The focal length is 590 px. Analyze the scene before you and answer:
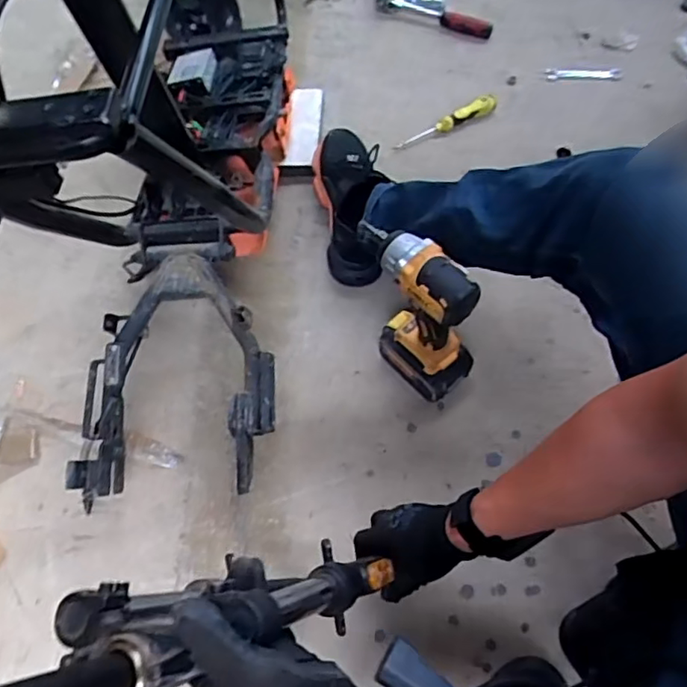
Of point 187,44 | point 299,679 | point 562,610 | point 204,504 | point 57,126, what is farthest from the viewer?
point 187,44

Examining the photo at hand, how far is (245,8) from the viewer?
120.3 centimetres

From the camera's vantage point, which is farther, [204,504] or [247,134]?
[247,134]

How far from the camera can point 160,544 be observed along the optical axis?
0.79 metres

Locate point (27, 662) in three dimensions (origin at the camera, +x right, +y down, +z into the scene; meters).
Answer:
(-0.390, 0.394, 0.729)

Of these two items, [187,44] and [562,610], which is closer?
[562,610]

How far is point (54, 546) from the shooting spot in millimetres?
796

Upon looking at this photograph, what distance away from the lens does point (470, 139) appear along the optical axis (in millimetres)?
1062

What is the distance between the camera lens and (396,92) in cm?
114.6

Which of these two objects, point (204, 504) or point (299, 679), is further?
point (204, 504)

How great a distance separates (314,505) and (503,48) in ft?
3.12

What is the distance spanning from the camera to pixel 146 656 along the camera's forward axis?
37.8 cm

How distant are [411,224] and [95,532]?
0.59 meters

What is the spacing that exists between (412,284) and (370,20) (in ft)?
2.79

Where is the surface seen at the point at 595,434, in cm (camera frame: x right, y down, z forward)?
(19.5, 7.1, 45.6)

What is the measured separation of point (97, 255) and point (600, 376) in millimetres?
818

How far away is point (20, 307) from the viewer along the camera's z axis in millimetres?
957

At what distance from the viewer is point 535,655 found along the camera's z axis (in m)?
0.71

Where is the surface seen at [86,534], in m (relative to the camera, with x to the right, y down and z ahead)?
(-0.349, 0.259, 0.802)

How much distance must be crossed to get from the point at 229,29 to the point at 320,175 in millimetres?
361

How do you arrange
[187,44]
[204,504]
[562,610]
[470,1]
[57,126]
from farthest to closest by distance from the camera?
[470,1] > [187,44] > [204,504] > [562,610] > [57,126]

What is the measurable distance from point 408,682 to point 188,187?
45.6 cm

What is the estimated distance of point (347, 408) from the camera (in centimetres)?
86.2
